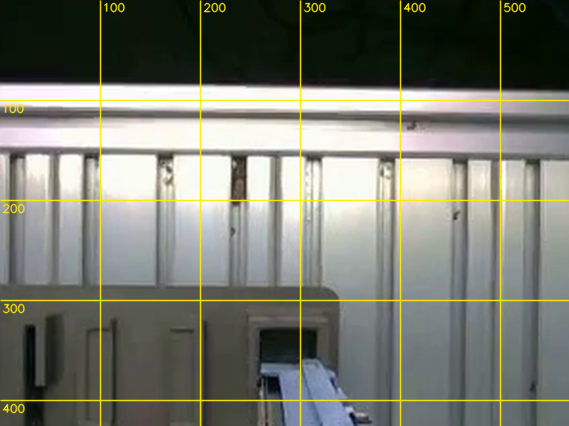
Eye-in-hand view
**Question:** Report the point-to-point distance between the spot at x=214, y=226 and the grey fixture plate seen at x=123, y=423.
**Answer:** 115 mm

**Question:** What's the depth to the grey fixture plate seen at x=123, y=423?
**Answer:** 393 mm

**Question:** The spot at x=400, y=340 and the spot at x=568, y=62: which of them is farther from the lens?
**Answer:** The spot at x=568, y=62

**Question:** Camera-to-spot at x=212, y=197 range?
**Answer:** 412 mm

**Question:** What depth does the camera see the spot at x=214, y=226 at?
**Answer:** 411 mm

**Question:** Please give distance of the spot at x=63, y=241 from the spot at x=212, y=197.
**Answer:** 84 mm

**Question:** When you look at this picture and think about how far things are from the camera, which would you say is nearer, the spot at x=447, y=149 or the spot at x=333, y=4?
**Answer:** The spot at x=447, y=149

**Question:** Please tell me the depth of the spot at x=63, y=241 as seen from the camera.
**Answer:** 407 mm

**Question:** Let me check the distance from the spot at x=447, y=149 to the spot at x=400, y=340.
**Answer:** 107 mm

